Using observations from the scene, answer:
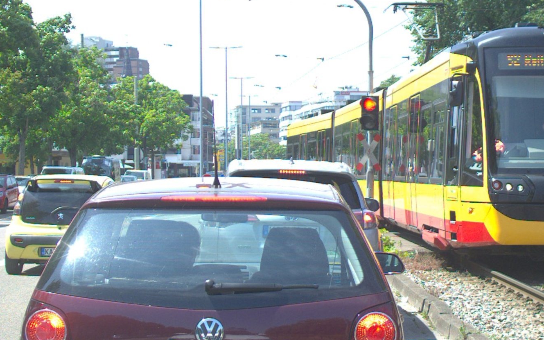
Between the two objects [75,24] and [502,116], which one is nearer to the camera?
[502,116]

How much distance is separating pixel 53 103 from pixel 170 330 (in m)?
66.4

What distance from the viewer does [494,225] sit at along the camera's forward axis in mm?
19738

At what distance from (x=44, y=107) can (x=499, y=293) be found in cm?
5452

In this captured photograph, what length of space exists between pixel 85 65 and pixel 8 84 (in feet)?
33.7

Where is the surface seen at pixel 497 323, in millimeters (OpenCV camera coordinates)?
(2267, 1534, 14091)

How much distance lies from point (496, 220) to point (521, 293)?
7.30 ft

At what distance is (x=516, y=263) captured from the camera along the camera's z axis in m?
22.5

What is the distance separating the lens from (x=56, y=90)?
70.5 m

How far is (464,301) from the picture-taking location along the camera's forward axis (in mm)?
16316

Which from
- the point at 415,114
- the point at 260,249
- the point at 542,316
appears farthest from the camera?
the point at 415,114

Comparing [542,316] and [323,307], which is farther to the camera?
[542,316]

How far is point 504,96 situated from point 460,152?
1.54 m

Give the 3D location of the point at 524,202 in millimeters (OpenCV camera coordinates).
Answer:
(3501, 442, 19437)

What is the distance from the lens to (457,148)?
70.6ft

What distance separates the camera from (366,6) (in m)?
37.2

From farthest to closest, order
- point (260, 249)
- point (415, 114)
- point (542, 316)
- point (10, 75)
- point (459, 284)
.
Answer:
point (10, 75) > point (415, 114) > point (459, 284) > point (542, 316) > point (260, 249)

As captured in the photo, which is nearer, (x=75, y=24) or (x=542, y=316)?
(x=542, y=316)

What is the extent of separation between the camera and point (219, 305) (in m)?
5.09

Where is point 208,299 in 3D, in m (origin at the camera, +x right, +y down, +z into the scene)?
(-0.23, 0.47, 5.09)

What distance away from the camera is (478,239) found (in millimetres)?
20272

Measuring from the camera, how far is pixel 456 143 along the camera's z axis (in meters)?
21.5

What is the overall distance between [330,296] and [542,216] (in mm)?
14548
